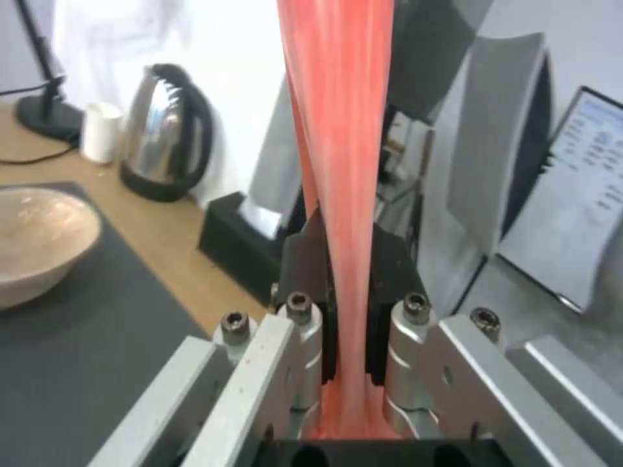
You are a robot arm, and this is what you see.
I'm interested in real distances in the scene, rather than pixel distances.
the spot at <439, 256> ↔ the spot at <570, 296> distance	0.95 m
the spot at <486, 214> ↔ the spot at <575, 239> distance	1.12 m
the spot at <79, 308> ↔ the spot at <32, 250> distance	0.11 m
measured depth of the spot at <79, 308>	0.49 m
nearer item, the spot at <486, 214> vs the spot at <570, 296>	The spot at <486, 214>
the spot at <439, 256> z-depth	2.84 m
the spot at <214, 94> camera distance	0.80 m
